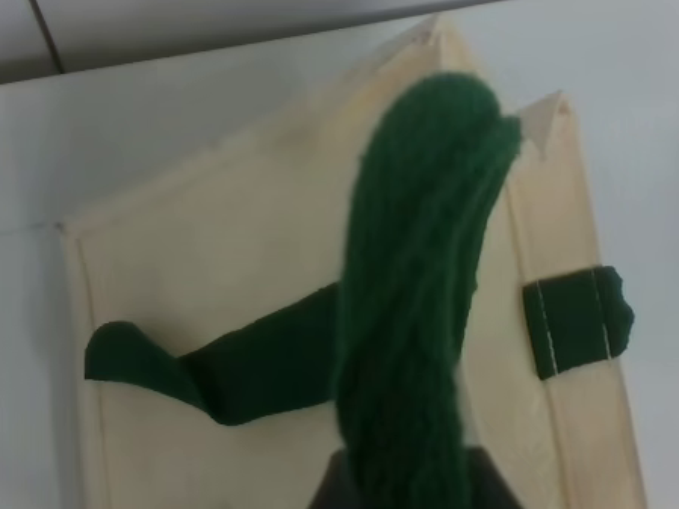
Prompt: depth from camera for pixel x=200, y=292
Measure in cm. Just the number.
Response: 41.1

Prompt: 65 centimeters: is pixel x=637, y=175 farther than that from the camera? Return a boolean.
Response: False

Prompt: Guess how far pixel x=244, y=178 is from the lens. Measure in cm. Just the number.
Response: 42.8

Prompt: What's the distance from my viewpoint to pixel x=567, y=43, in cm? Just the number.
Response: 48.0

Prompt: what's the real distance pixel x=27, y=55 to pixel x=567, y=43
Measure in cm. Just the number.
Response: 26.9

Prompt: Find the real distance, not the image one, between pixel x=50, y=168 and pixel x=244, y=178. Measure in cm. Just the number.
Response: 8.8

